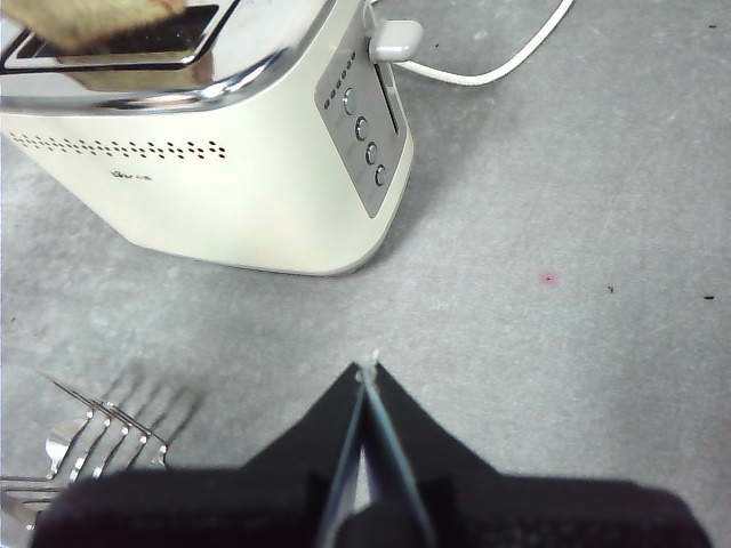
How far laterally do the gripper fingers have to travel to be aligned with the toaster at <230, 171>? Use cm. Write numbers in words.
left: eight centimetres

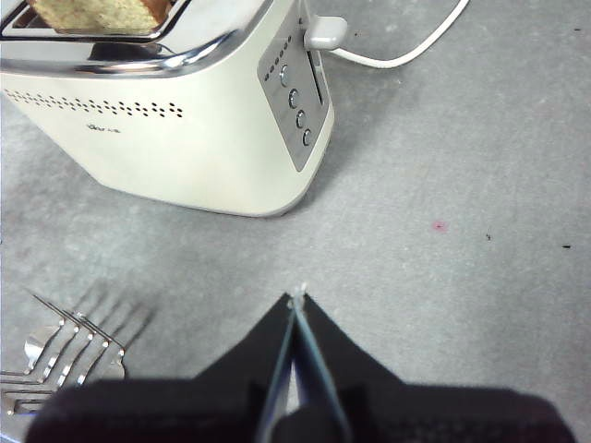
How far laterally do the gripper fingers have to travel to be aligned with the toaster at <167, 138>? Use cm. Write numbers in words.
left: nine centimetres

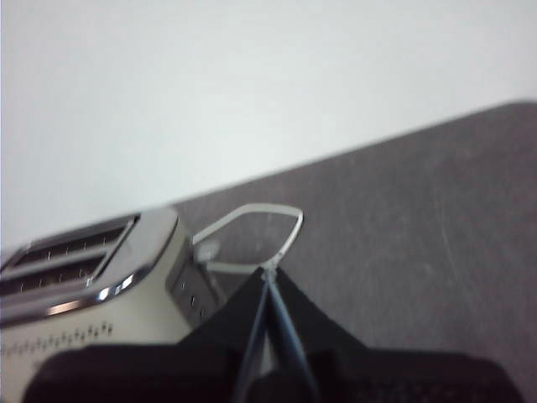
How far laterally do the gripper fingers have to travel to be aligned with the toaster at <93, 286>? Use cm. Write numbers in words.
left: fifteen centimetres

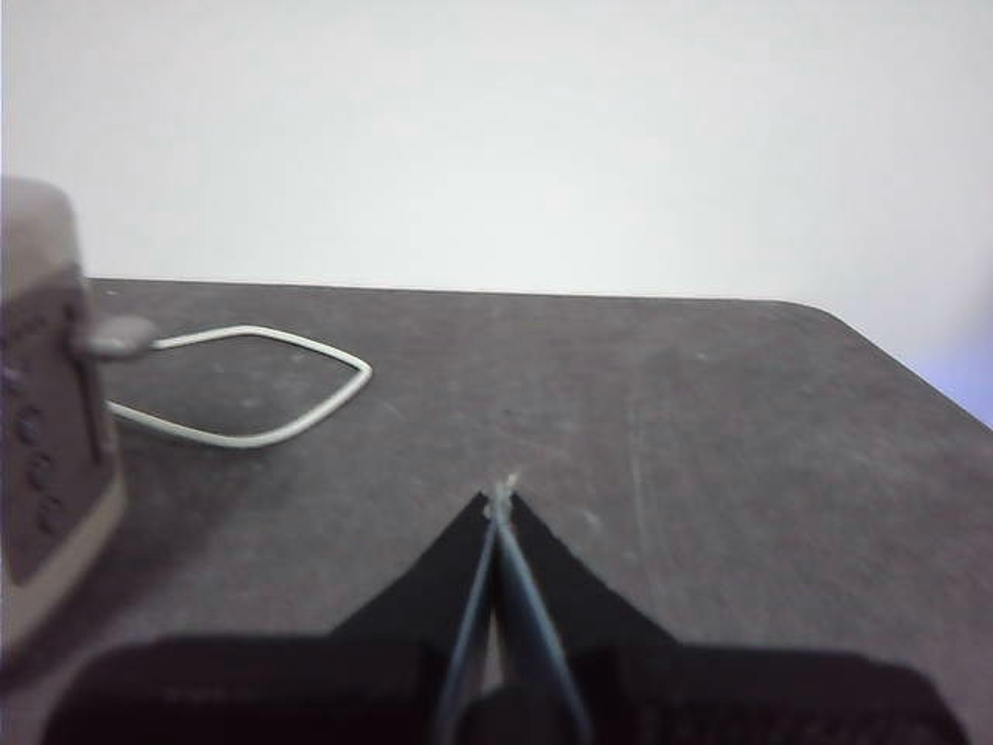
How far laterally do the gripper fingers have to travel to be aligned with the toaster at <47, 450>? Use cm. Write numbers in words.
left: eighteen centimetres

